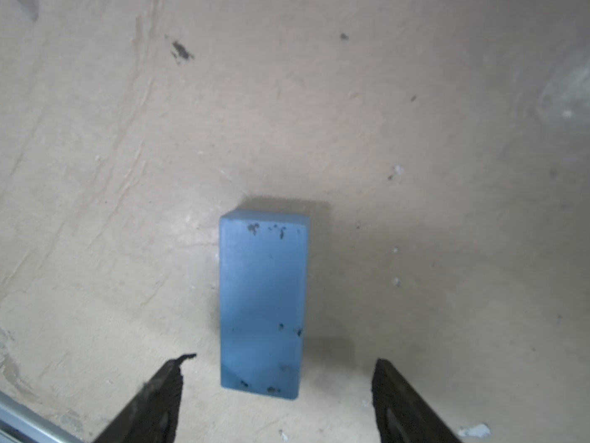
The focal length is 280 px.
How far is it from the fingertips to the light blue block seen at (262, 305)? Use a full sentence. From the fingertips, the distance to the light blue block seen at (262, 305) comes to 2.5 centimetres.
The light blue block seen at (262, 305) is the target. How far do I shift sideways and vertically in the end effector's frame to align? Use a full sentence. The alignment correction needed for the light blue block seen at (262, 305) in the gripper's own frame is 0.4 centimetres to the left and 2.2 centimetres up.
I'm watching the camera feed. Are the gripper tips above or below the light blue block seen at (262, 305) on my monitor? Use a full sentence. The gripper tips appear below the light blue block seen at (262, 305) in the photo.
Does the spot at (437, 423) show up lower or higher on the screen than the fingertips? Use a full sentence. The spot at (437, 423) is lower in the picture.
